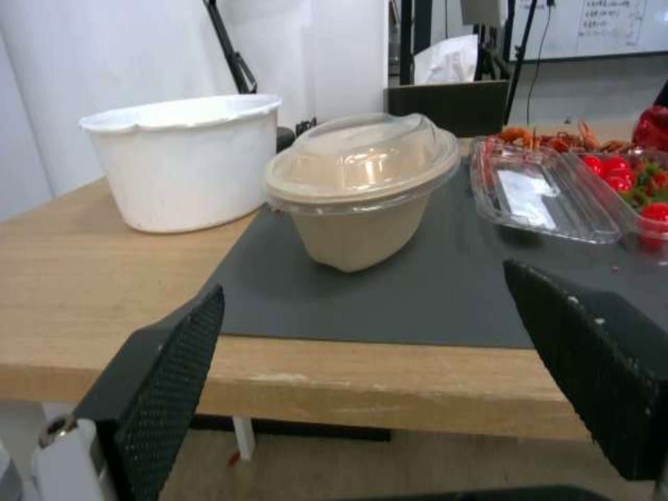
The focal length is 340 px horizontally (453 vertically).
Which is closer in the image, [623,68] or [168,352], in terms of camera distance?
[168,352]

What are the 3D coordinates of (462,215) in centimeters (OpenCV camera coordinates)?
(13.3, -2.9, 35.0)

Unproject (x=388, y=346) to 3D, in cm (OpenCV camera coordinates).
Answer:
(3.4, 4.3, 20.8)

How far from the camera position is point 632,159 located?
1.289ft

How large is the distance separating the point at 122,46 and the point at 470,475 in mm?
1236

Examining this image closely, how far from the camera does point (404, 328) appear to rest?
218mm

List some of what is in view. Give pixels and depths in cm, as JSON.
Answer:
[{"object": "beige shallow bowl", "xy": [362, 188], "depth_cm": 22.2}]

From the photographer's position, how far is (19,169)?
81.3 cm

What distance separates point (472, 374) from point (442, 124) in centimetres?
55.0

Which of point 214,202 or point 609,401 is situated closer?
point 609,401

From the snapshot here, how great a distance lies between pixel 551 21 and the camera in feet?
7.382

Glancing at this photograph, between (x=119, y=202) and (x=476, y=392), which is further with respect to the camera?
(x=119, y=202)

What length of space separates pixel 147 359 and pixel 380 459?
1.060m

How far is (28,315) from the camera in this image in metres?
0.273

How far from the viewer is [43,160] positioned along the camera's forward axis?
896mm

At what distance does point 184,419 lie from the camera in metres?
0.089

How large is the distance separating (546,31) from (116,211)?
2.735 m

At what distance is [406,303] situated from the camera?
240mm
